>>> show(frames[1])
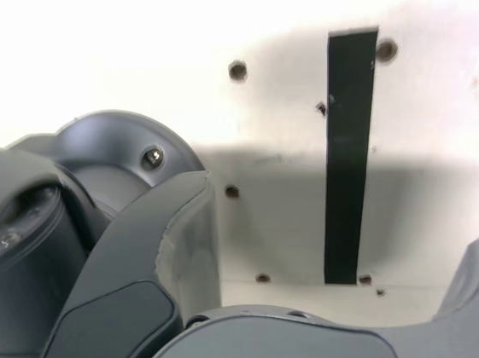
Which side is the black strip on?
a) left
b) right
b)
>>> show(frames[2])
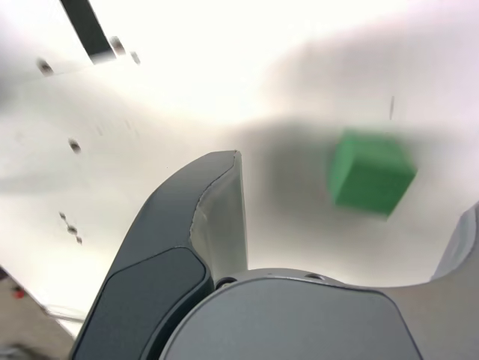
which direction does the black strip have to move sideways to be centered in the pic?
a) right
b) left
a)
